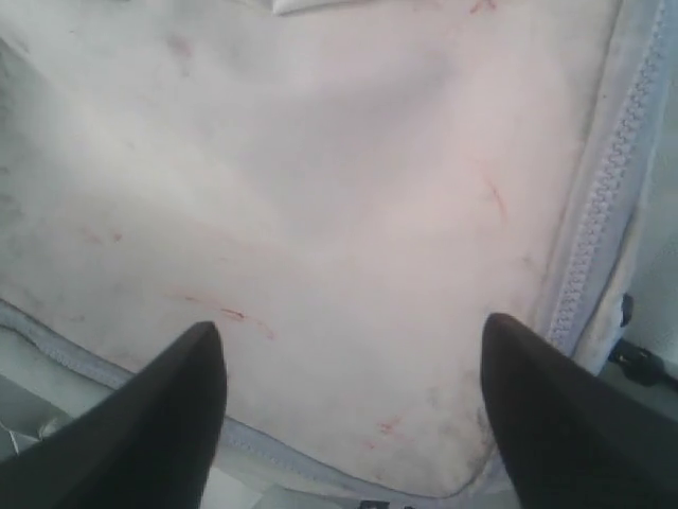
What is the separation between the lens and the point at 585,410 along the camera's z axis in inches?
3.07

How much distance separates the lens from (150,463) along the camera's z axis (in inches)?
2.66

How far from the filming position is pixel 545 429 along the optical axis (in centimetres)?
7.3
